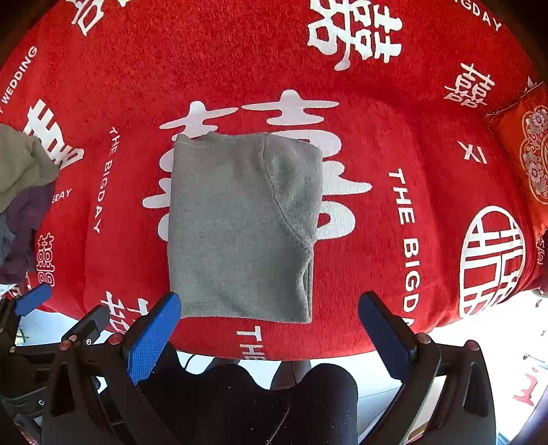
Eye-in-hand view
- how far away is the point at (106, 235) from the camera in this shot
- 355 mm
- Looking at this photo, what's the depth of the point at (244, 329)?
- 306 mm
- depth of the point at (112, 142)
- 414 mm
